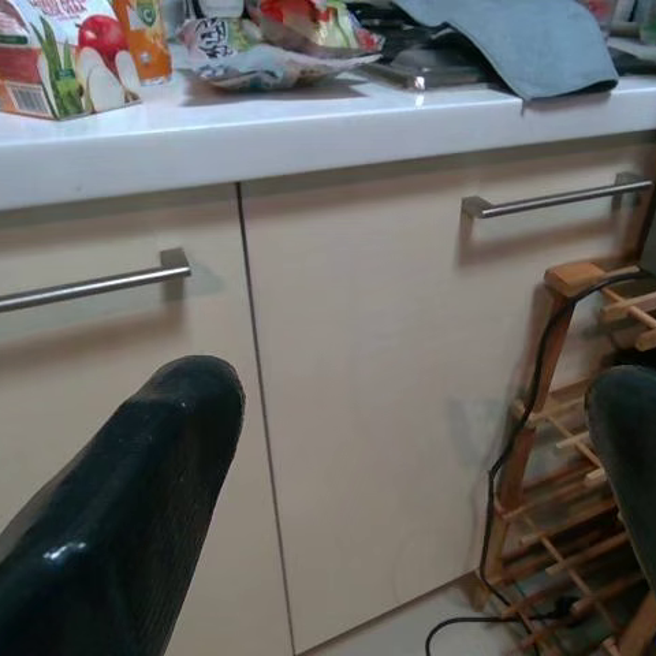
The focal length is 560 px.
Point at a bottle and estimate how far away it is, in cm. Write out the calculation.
Position in the image: (146, 60)
Edges: (127, 43), (166, 36)
Apparent size = sqrt((166 - 127)^2 + (43 - 36)^2) = 40 px
Real size ≈ 2.8 cm
Distance = focal length * real size / apparent size = 560 * 2.8 / 40 = 39.2 cm
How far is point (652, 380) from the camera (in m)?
0.091
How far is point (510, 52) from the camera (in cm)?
44.5
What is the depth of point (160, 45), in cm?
39.9
